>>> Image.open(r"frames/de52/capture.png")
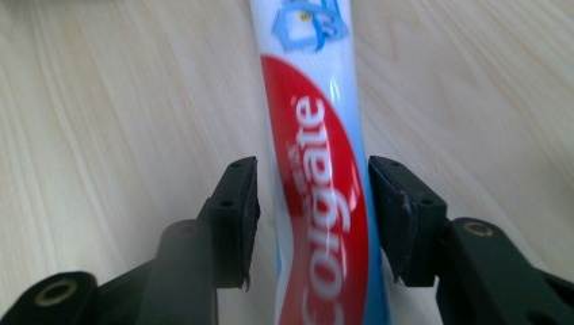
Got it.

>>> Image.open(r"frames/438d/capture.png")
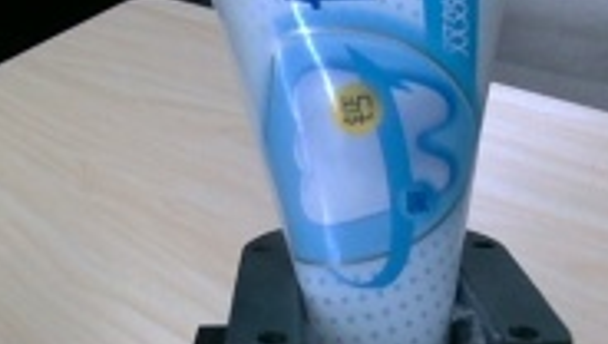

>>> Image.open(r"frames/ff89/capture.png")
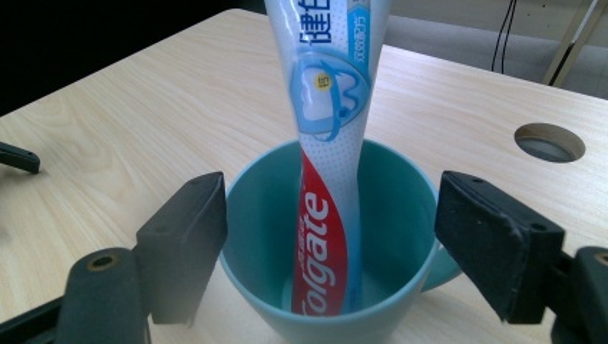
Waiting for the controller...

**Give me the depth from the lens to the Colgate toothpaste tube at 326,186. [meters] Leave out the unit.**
0.111

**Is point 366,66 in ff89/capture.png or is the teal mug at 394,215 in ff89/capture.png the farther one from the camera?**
teal mug at 394,215 in ff89/capture.png

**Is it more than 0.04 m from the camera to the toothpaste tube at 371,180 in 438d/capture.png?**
yes

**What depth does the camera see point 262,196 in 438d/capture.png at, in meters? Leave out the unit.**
0.357

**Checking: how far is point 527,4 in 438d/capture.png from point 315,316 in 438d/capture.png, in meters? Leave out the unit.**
1.502

